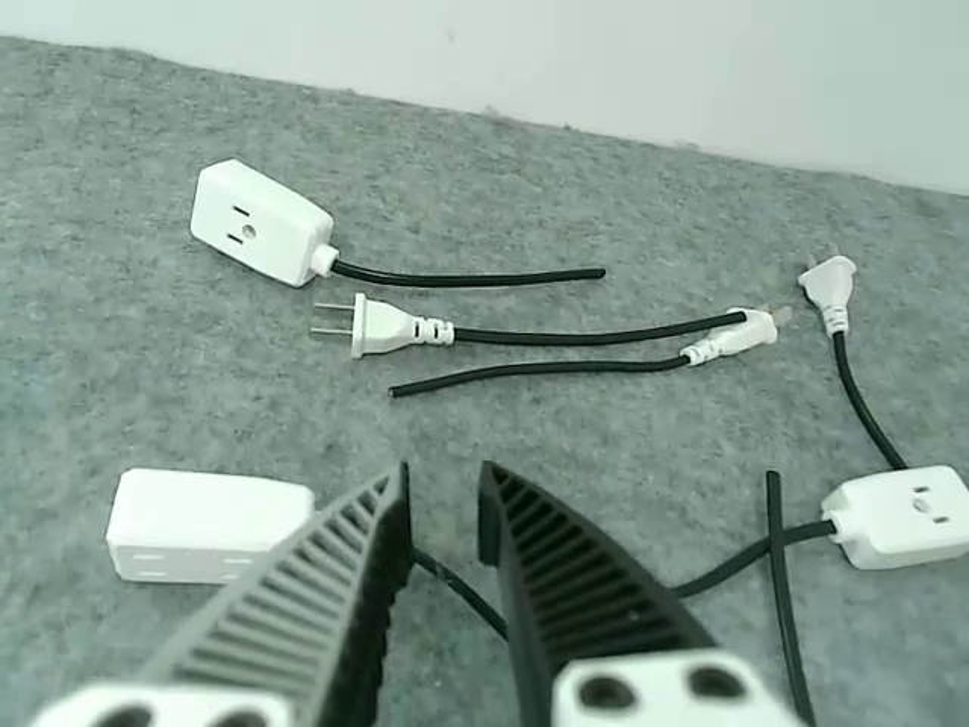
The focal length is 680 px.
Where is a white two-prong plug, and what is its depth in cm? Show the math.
Pixel: (382, 329)
Opposite edges: (374, 352), (390, 304)
Apparent size = √((390 - 374)² + (352 - 304)²) = 51 px
True size ≈ 1.9 cm
Distance = focal length · true size / apparent size = 680 · 1.9 / 51 = 25.3 cm
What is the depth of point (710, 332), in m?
0.306
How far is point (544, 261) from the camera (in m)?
0.318
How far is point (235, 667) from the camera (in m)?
0.079
